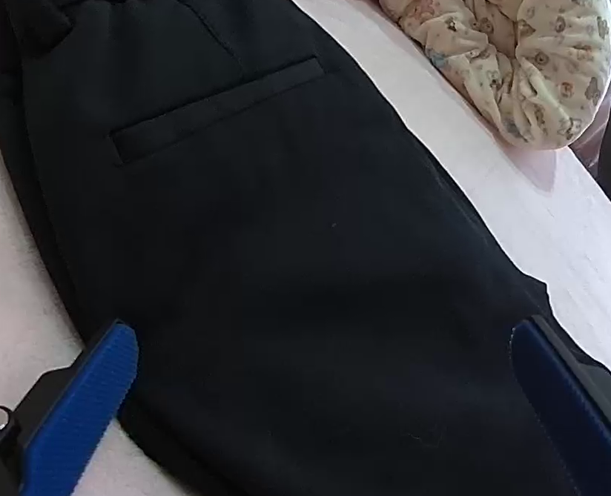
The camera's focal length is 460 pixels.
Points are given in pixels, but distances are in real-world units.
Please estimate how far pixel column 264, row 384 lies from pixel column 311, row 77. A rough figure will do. 14 cm
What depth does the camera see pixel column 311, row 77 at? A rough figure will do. 20 cm
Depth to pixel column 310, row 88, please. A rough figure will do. 20 cm
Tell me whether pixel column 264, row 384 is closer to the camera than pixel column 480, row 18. Yes
